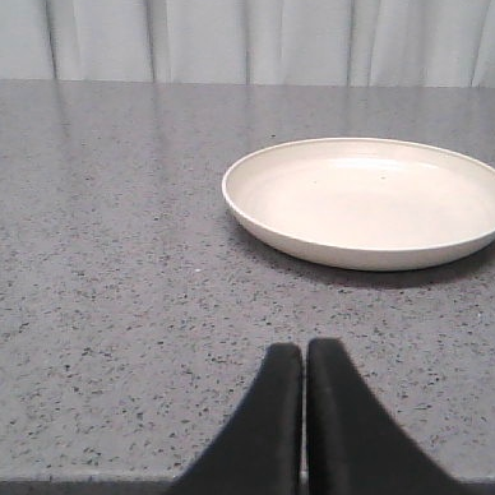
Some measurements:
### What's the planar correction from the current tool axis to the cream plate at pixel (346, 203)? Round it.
4 cm to the right and 8 cm down

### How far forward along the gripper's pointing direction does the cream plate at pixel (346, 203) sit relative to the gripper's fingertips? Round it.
32 cm

